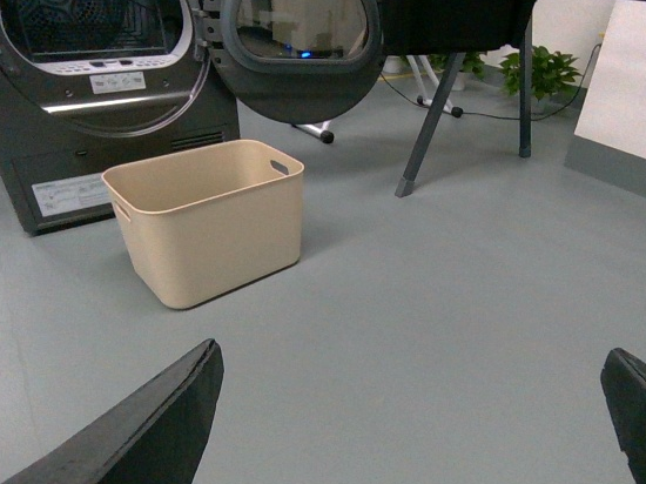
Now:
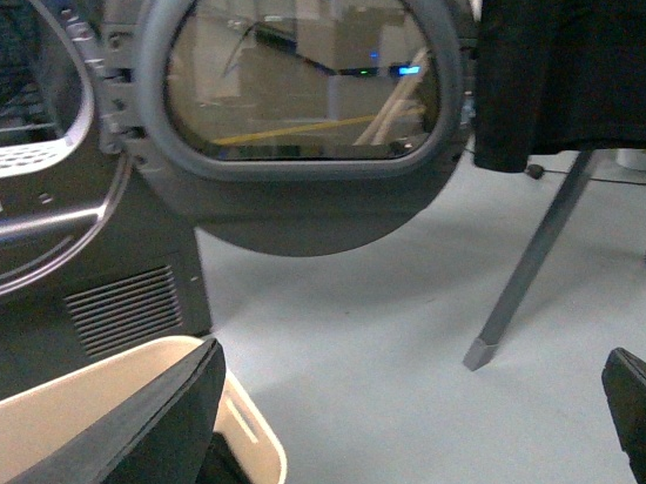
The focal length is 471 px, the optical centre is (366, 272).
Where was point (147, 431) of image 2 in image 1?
on the gripper
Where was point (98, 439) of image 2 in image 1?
on the gripper
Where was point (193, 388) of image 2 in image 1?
on the gripper
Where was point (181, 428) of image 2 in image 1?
on the gripper
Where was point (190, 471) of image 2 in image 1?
on the gripper
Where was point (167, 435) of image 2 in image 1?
on the gripper
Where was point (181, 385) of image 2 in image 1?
on the gripper
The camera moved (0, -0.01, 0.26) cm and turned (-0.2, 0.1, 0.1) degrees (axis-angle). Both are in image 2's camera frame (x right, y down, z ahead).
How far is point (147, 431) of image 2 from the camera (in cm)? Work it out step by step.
Match in image 1: it moves with the camera, so can't triangulate
Depth ≈ 7.1 cm
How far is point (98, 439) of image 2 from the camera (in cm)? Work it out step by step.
Match in image 1: it moves with the camera, so can't triangulate
Depth ≈ 7.0 cm
